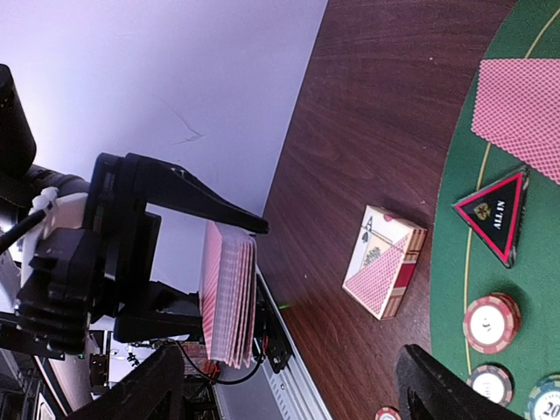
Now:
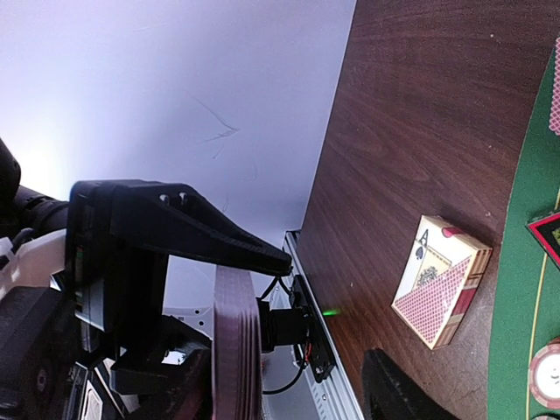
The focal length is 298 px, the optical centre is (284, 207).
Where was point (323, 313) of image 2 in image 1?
[279, 307]
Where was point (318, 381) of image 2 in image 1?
[276, 371]
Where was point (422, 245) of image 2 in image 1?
[367, 230]
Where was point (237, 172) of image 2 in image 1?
[200, 176]
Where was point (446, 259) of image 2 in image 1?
[388, 239]
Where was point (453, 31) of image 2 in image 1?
[400, 54]
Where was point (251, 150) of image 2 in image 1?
[214, 155]
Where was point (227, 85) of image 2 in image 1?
[197, 93]
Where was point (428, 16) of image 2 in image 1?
[380, 40]
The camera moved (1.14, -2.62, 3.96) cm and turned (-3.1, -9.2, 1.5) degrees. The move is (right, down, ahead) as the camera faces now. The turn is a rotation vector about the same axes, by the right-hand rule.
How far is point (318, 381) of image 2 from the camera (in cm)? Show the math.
Same point in image 1: (276, 371)
Lens distortion: too large to triangulate
Estimated depth ≈ 40.6 cm
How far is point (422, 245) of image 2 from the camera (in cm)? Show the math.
Same point in image 1: (367, 230)
Lens distortion: too large to triangulate
Estimated depth ≈ 22.3 cm
